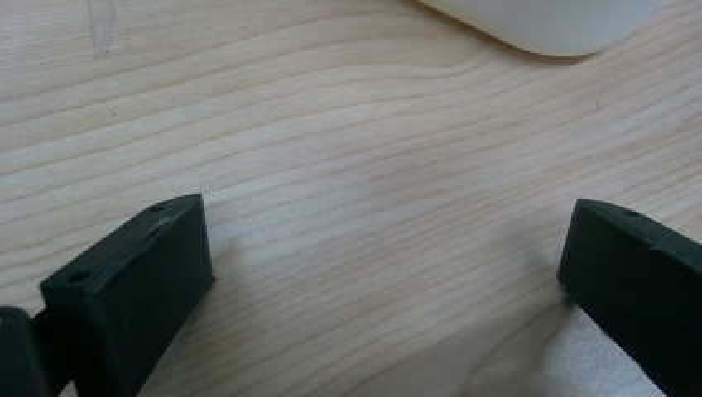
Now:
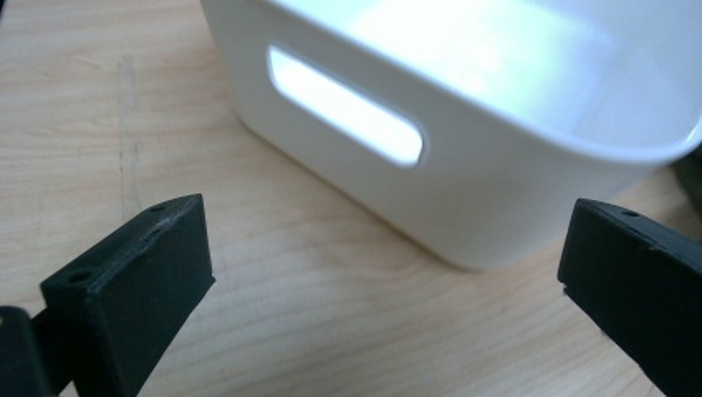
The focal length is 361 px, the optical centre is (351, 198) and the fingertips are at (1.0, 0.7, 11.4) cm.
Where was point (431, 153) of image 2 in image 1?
out of view
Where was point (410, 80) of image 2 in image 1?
out of view
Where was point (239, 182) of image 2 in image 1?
out of view
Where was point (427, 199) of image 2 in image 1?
out of view
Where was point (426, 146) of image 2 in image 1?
out of view
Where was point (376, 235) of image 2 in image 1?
[421, 29]
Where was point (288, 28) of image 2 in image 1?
out of view
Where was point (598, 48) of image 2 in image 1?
out of view
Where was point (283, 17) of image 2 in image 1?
out of view
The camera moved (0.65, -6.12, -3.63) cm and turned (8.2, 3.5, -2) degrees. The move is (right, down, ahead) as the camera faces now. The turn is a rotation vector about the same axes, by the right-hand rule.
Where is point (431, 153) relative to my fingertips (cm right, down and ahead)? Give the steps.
In image 1: out of view, so can't triangulate
Estimated depth ≈ 12.0 cm
Right of the camera = (x - centre x) · depth / focal length = (431 - 351) · 12.0 / 361 = 2.7 cm
Down from the camera = (y - centre y) · depth / focal length = (153 - 198) · 12.0 / 361 = -1.5 cm
Offset = (right, down, depth) - fingertips = (2.7, -1.5, 12.0) - (1.0, 0.7, 11.4) = (1.7, -2.2, 0.6) cm
Would closing now pinch that exact spot? no
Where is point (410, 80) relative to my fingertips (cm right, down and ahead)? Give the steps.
In image 1: out of view, so can't triangulate
Estimated depth ≈ 10.4 cm
Right of the camera = (x - centre x) · depth / focal length = (410 - 351) · 10.4 / 361 = 1.7 cm
Down from the camera = (y - centre y) · depth / focal length = (80 - 198) · 10.4 / 361 = -3.4 cm
Offset = (right, down, depth) - fingertips = (1.7, -3.4, 10.4) - (1.0, 0.7, 11.4) = (0.7, -4.1, -1.0) cm
Would closing now pinch that exact spot? no
